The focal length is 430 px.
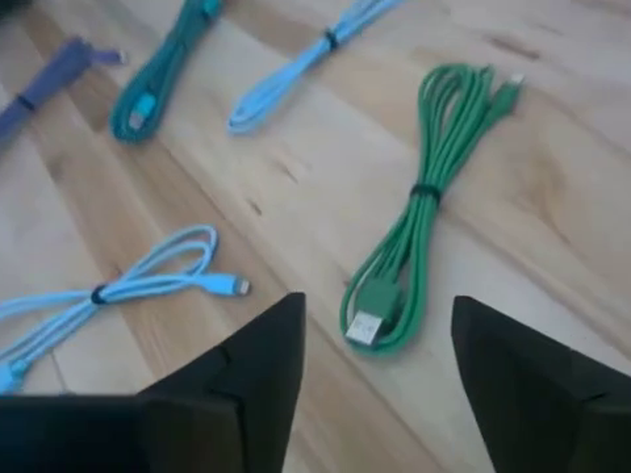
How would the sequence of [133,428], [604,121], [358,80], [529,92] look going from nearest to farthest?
[133,428], [604,121], [529,92], [358,80]

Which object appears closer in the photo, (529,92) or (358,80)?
(529,92)

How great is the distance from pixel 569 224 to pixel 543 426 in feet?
0.458

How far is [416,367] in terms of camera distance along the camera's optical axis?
175 mm

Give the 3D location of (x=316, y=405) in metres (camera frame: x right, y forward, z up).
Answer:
(0.001, 0.183, -0.072)

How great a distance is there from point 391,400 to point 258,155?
15.8cm

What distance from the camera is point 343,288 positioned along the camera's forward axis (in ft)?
0.663

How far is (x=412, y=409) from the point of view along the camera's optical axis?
169 millimetres

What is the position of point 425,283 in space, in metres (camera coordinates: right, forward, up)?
(0.047, 0.182, -0.020)

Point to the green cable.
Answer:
(425, 250)

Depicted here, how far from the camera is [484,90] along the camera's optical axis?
0.704 ft

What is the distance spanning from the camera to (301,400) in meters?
0.186

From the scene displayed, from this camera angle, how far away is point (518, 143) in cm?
20.3

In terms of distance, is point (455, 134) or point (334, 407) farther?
point (455, 134)

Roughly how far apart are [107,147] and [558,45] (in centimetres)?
29.5

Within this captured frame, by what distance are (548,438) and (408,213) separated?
0.467 feet

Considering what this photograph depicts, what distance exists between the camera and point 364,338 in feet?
0.580

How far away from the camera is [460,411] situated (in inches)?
6.39
